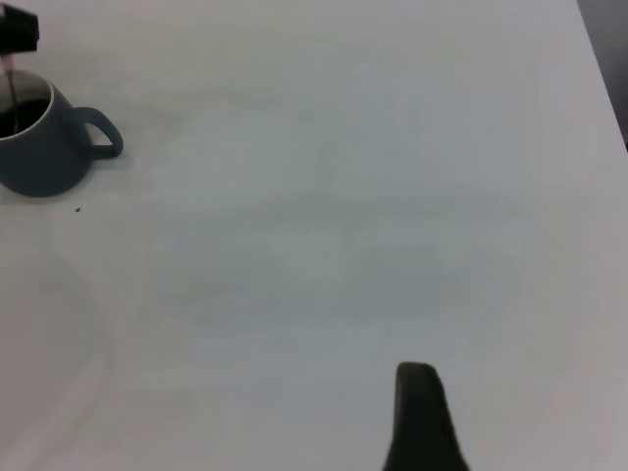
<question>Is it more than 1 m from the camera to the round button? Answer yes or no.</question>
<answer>no round button in view</answer>
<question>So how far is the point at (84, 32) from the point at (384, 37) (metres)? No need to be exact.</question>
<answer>0.33 m</answer>
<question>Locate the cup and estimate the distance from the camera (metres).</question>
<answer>(39, 157), 0.52 m</answer>
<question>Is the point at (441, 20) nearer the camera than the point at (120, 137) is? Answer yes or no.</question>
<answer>no</answer>
